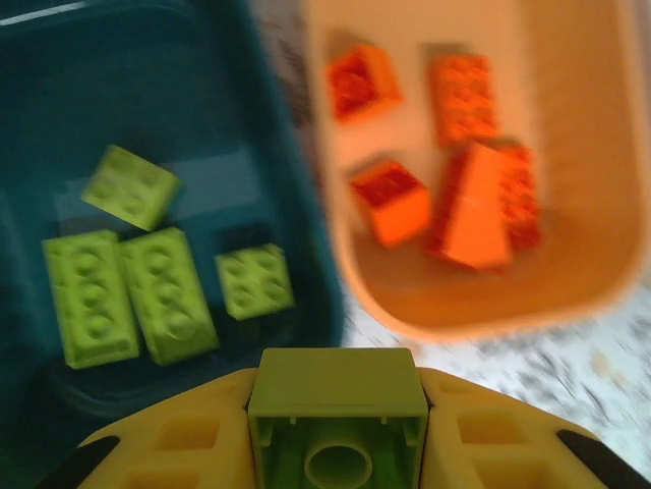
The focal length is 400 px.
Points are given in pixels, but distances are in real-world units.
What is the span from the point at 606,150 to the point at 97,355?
0.943ft

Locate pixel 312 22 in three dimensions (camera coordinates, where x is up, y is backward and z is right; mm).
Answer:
(96, -170, -7)

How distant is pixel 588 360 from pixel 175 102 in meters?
0.31

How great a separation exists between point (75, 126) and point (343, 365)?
0.21 m

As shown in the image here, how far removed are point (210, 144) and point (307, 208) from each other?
88 mm

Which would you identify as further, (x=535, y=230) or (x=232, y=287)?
(x=535, y=230)

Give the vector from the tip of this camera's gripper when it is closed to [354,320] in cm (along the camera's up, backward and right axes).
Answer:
(-1.0, -14.3, 1.3)

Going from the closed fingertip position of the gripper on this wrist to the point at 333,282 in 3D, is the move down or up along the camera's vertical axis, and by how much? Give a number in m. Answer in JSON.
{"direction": "up", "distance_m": 0.018}

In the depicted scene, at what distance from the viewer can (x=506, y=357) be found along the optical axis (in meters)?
0.25

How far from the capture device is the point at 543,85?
244 mm

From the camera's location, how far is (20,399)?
0.586ft

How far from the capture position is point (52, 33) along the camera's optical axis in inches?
8.18

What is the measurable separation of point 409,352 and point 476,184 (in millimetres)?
155

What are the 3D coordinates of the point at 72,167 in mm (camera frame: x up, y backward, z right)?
(42, -211, -138)

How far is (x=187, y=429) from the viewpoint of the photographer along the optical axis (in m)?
0.07

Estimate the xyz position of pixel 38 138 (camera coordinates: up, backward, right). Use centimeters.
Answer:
(5.7, -20.8, -15.4)

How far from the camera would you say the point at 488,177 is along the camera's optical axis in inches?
8.46

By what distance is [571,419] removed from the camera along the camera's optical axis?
25.9 centimetres

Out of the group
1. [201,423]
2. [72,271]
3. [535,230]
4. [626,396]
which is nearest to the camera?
[201,423]

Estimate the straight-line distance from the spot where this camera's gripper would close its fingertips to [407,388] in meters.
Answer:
0.03

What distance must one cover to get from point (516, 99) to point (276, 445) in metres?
0.26

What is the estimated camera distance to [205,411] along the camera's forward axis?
2.80 inches

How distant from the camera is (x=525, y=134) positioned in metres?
0.25

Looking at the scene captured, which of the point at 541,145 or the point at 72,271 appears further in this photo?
the point at 541,145

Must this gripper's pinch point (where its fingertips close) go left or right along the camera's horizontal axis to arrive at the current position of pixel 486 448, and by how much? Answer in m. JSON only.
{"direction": "right", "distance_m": 0.022}

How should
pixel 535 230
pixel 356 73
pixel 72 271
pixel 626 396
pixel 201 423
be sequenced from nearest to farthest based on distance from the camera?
pixel 201 423 → pixel 72 271 → pixel 356 73 → pixel 535 230 → pixel 626 396
